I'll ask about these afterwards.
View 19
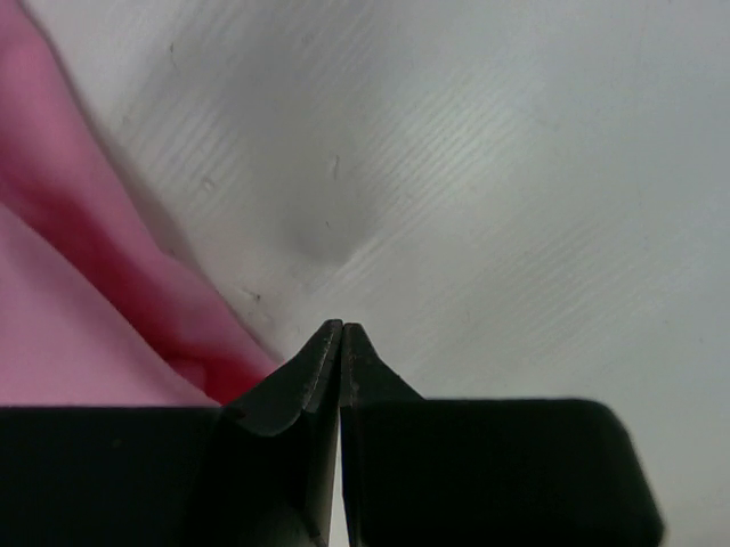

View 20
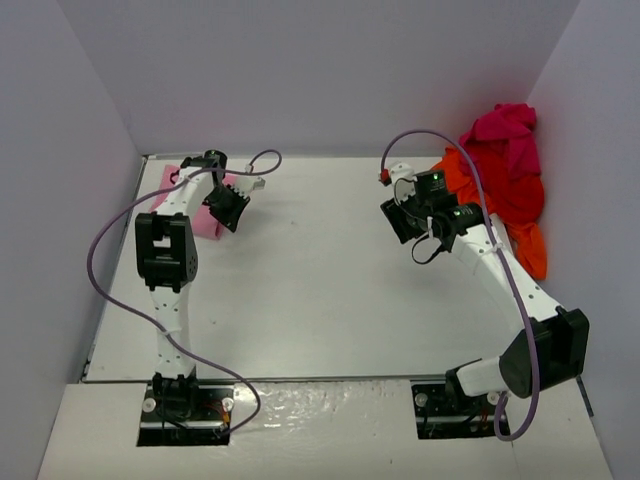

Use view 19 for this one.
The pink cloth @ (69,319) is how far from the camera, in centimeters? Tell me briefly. Close to 15 centimetres.
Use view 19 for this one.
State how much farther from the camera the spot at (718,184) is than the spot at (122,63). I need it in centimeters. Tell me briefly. About 4 centimetres.
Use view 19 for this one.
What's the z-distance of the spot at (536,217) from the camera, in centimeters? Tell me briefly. 16 centimetres from the camera.
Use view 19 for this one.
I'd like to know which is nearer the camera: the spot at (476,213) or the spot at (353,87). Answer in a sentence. It's the spot at (353,87).
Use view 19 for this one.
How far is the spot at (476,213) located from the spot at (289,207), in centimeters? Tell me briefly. About 7 centimetres.
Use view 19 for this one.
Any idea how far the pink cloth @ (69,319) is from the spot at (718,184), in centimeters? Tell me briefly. About 24 centimetres, straight-line.
